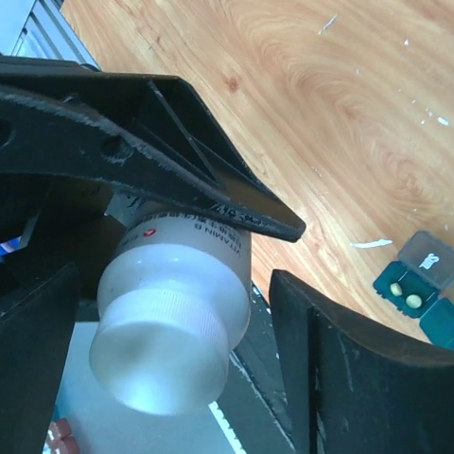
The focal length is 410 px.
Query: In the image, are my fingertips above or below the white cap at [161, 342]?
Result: Above.
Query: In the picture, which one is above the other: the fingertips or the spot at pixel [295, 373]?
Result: The fingertips.
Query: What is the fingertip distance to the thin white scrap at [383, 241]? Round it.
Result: 24 cm.
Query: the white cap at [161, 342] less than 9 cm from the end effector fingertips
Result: Yes.
